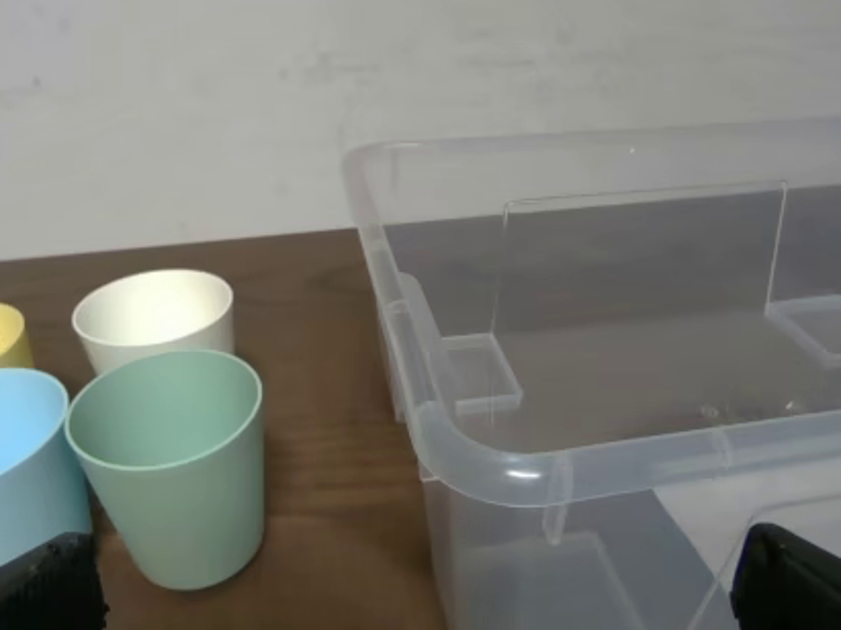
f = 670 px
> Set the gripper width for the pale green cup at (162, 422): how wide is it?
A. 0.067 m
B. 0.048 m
A.
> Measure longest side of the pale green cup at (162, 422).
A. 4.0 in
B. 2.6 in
A.
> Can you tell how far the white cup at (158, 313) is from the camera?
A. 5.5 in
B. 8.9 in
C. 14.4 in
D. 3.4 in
C.
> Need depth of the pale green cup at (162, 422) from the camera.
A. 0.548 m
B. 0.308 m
B.
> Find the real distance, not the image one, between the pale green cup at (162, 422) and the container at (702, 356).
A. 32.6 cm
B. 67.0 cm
A.
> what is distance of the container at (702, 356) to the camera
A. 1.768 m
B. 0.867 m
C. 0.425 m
C.
